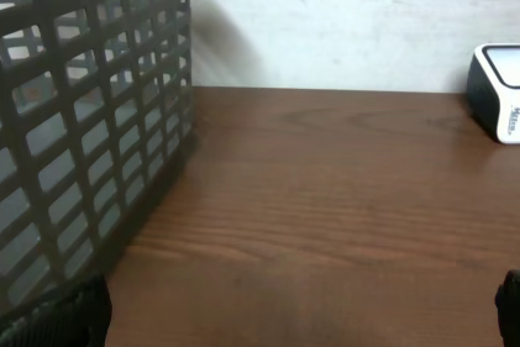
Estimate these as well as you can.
Please give the horizontal and the vertical move that line up the jaws with the grey basket near (48,103). Give it in inches. A rough figure will do.

Left: 5 in; up: 0 in.

find the forward offset of the grey basket near (48,103) from the fingertips along the approach axis
Give it in inches. A rough figure will do.

Approximately 5 in.

